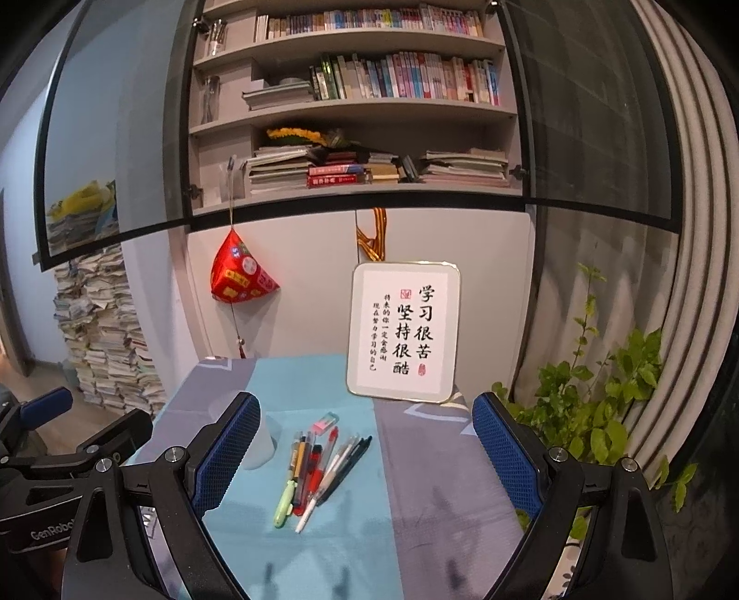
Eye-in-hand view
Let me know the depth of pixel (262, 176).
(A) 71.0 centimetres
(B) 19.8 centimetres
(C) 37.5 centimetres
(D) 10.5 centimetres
(A) 71.0 centimetres
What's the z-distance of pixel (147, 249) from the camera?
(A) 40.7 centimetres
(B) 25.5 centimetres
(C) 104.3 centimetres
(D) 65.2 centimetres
(D) 65.2 centimetres
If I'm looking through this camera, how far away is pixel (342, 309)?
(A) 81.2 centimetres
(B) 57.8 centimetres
(A) 81.2 centimetres
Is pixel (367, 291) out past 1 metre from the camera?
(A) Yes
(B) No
(B) No
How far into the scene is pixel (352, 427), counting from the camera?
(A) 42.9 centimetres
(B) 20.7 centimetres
(A) 42.9 centimetres
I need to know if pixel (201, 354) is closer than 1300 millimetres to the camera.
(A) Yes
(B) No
(A) Yes
